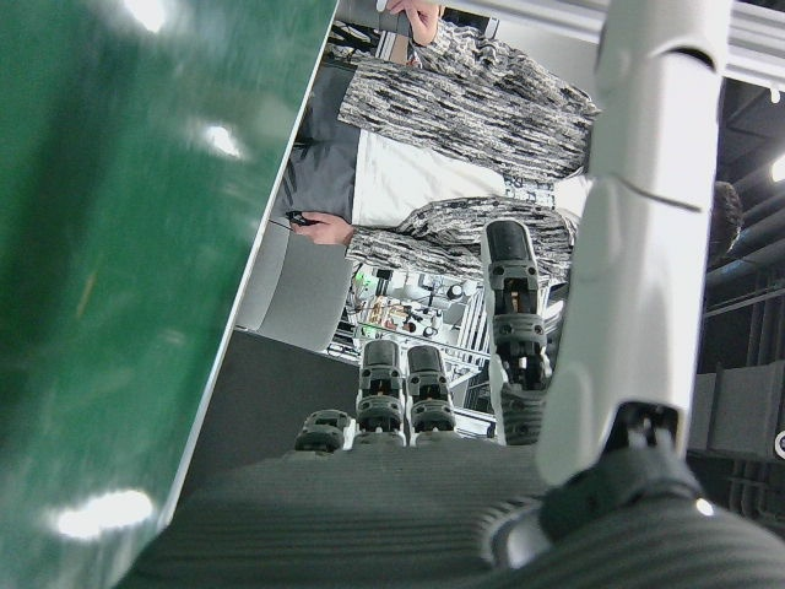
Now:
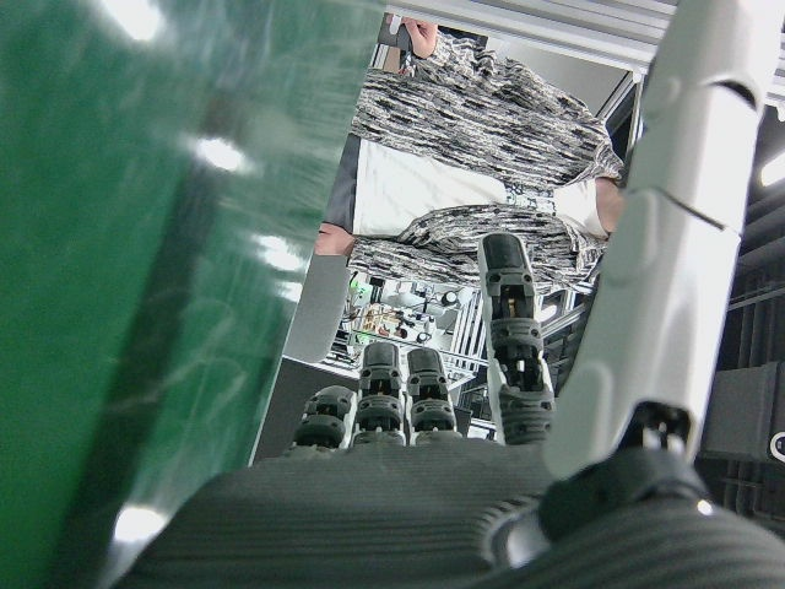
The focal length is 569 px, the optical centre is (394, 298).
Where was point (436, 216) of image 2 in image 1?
[434, 208]
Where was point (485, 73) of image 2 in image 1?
[486, 62]
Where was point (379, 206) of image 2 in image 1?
[378, 197]
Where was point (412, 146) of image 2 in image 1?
[412, 137]
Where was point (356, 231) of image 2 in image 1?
[355, 221]
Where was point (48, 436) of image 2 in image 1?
out of view
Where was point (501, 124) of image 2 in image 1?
[501, 116]
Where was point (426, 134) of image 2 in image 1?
[425, 125]
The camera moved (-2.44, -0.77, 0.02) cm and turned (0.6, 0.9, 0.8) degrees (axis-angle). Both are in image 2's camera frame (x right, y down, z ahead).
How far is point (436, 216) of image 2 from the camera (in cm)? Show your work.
In image 1: (434, 208)
Lens distortion: small
Corrected for the turn = (434, 208) rotated by (-0.6, -0.9, -0.8) degrees = (424, 214)
Shift in x = 424 − 436 = -12 px
Pixels from centre = 424 − 394 = 30 px
Depth = (focal length × move right − pixels from centre × move ahead) ÷ shift = (569 × (-2.44) − 30 × 0.02) ÷ (-12) = (-1388.36 − 0.6) ÷ (-12) = -1388.96 ÷ (-12) = 115.7 cm
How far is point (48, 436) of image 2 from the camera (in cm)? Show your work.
In image 1: out of view, so can't triangulate
Estimated depth ≈ 7.8 cm
